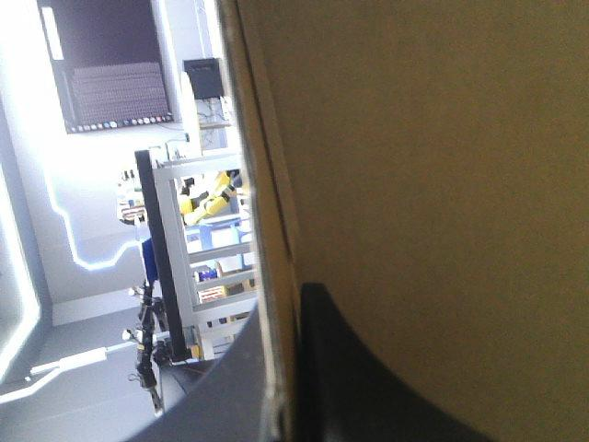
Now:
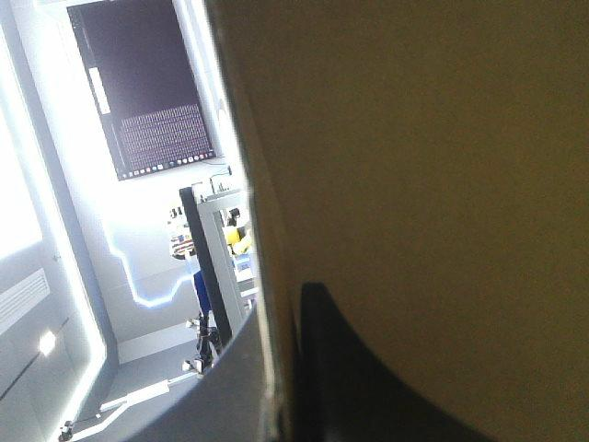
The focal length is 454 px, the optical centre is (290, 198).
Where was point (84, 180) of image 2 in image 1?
[27, 130]
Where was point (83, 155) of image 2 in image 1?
[28, 103]
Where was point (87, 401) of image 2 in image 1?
[16, 362]
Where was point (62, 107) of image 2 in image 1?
[8, 48]
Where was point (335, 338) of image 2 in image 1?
on the gripper
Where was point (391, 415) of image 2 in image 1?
on the gripper
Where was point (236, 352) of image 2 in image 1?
on the gripper
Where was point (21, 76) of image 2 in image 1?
out of view
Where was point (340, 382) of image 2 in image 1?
on the gripper
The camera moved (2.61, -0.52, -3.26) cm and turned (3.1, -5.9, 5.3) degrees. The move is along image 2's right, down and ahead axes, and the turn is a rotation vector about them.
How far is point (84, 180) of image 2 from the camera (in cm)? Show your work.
In image 1: (27, 130)
Lens distortion: small
With the camera's turn undone = (27, 130) rotated by (-3.1, 5.9, -5.3) degrees = (84, 179)
Shift in y = 179 - 180 = -1 px, too small to triangulate
Depth ~ 396.5 cm
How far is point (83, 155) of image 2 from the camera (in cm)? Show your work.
In image 1: (28, 103)
Lens distortion: small
With the camera's turn undone = (28, 103) rotated by (-3.1, 5.9, -5.3) degrees = (83, 154)
Shift in y = 154 - 155 = -1 px, too small to triangulate
Depth ~ 389.5 cm
